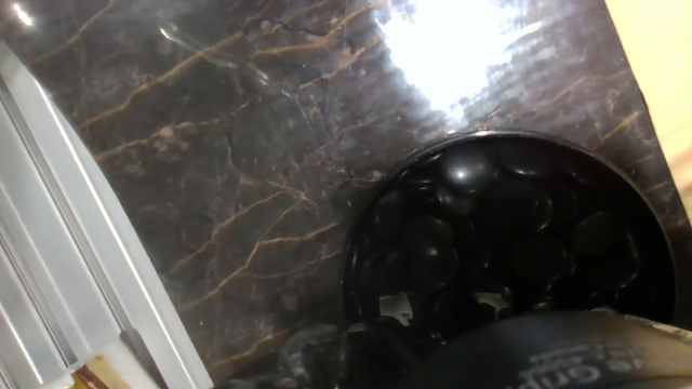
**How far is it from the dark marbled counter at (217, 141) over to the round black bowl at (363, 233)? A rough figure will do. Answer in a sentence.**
Going straight from the dark marbled counter at (217, 141) to the round black bowl at (363, 233) covers 10 cm.

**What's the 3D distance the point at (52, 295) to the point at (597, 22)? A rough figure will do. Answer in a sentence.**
The distance from the point at (52, 295) to the point at (597, 22) is 32 cm.

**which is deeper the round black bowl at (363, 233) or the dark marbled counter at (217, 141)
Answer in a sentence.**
Between the round black bowl at (363, 233) and the dark marbled counter at (217, 141), the greater distance from the camera belongs to the dark marbled counter.

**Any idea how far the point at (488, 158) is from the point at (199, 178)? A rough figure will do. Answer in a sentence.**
The point at (199, 178) lies at a distance from the point at (488, 158) of about 15 cm.

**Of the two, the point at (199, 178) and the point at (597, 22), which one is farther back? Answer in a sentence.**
Between the point at (597, 22) and the point at (199, 178), the one that lies farther from the camera is the point at (199, 178).

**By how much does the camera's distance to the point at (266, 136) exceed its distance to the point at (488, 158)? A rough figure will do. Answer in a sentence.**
The point at (266, 136) is more remote from the camera than the point at (488, 158) by 6 cm.

